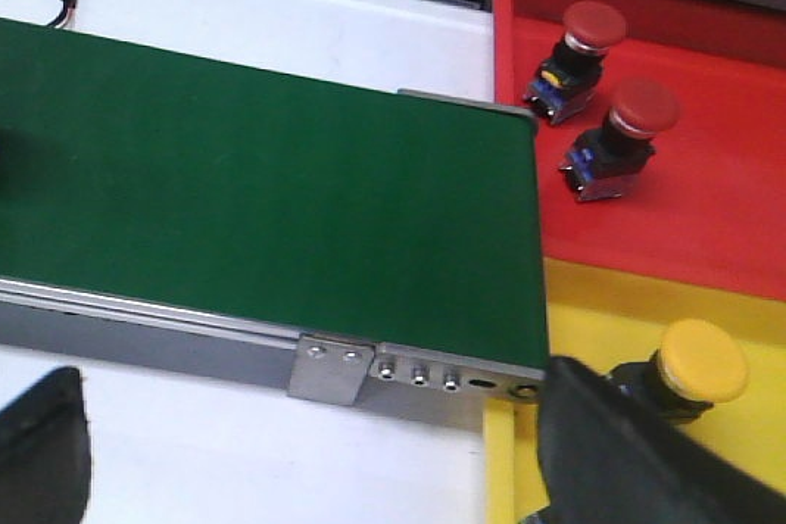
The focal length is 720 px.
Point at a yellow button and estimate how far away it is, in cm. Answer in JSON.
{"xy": [702, 364], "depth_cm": 31.2}
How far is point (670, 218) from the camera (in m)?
0.449
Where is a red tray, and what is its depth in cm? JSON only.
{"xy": [702, 220], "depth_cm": 45.2}
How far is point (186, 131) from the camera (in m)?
0.360
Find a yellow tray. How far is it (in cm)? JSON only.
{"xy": [607, 315], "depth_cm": 40.7}
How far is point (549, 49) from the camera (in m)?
0.530
